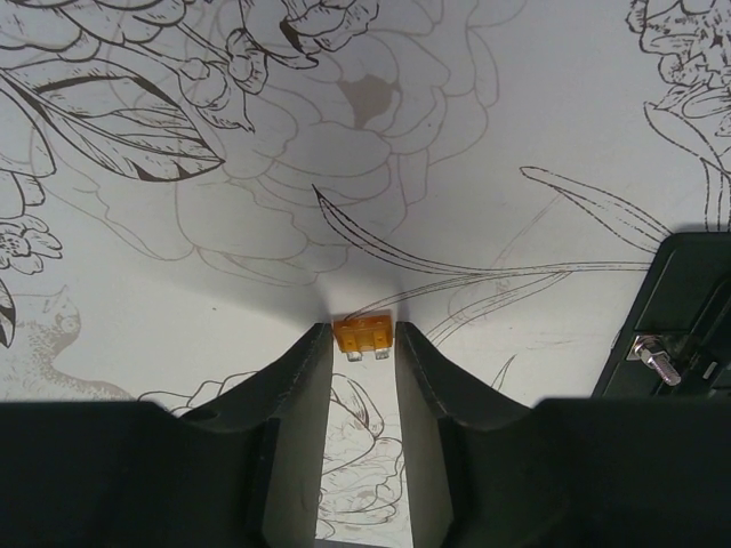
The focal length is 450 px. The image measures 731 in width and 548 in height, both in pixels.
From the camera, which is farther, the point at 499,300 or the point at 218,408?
the point at 499,300

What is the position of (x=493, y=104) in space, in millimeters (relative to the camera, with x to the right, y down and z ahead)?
(32, -42, 110)

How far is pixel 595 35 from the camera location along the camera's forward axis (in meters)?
0.102

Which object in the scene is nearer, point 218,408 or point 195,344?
point 218,408

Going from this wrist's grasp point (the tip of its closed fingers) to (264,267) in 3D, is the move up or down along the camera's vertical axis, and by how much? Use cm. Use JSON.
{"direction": "up", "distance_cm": 2.0}

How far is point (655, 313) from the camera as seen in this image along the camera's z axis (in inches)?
5.74

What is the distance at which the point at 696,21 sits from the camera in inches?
3.96

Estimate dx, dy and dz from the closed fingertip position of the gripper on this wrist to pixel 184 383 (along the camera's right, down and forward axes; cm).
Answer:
(-6.1, 2.2, 1.6)

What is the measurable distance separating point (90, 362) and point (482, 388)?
14.0 centimetres

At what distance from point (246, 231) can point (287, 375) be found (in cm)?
5.1

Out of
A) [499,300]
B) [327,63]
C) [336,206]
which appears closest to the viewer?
[327,63]

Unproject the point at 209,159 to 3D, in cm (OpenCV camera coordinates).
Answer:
(-4.1, -3.0, 11.6)

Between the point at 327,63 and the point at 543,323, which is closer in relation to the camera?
the point at 327,63

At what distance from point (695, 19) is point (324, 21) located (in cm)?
8.4

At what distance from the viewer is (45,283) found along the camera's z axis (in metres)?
0.137

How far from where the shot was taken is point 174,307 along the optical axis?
0.145 metres

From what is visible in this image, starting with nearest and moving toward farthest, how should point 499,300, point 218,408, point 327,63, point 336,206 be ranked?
1. point 218,408
2. point 327,63
3. point 336,206
4. point 499,300

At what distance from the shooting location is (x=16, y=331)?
14.8 centimetres

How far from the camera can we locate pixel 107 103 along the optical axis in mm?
107

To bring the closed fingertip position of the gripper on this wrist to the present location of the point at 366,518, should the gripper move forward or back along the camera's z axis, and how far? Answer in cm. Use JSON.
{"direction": "forward", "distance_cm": 8.0}

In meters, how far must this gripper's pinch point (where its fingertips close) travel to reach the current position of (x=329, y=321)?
0.007

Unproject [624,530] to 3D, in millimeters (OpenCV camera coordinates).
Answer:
(17, 17, 29)

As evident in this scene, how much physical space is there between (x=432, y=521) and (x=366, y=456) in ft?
0.437

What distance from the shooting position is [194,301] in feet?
0.471

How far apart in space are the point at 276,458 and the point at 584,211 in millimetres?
108

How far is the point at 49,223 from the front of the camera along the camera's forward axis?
12.5cm

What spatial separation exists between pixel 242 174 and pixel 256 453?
8.1cm
